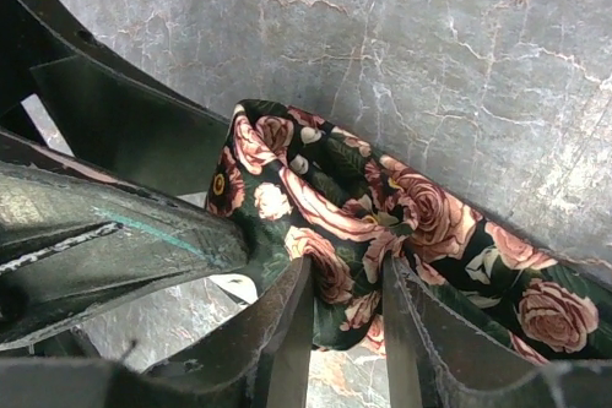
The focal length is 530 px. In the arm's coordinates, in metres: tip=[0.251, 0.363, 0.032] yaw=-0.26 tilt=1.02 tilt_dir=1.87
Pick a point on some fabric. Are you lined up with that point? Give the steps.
Fabric: at (324, 201)
Spot straight below the gripper: (347, 268)
Error right in the picture ≈ 0.000 m
Error up in the picture ≈ 0.020 m
Picture right, in the arm's axes = (cos(yaw), sin(yaw)) = (cos(-0.26), sin(-0.26)) = (0.966, -0.257)
Picture up, in the arm's axes = (-sin(yaw), cos(yaw)) = (0.257, 0.966)
Move = error right × picture right + error up × picture up = 0.000 × (0.966, -0.257) + 0.020 × (0.257, 0.966) = (0.005, 0.019) m
Target = tip + move = (0.251, 0.363) + (0.005, 0.019) = (0.256, 0.382) m
Distance to move = √(0.005² + 0.019²) = 0.01965 m
Lined up (within 0.02 m)? 0.01965 < 0.02, so yes
